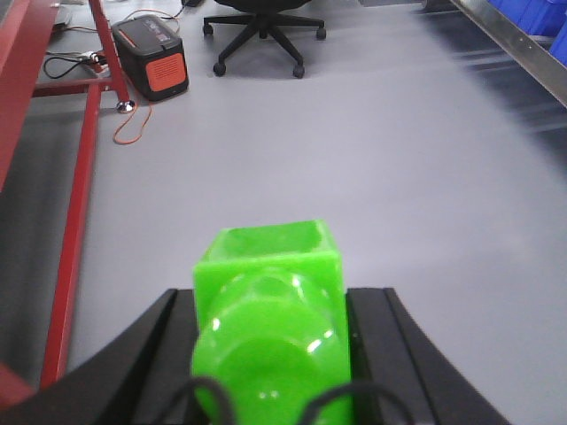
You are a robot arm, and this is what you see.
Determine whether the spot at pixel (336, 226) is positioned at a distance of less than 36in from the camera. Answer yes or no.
No.
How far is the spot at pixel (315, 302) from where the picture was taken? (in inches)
The depth is 3.6in.
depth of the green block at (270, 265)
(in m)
That's 0.098m.
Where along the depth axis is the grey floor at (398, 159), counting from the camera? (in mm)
Looks like 1717mm.
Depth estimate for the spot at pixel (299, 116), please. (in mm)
1896mm from the camera.
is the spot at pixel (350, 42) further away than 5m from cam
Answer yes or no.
No.
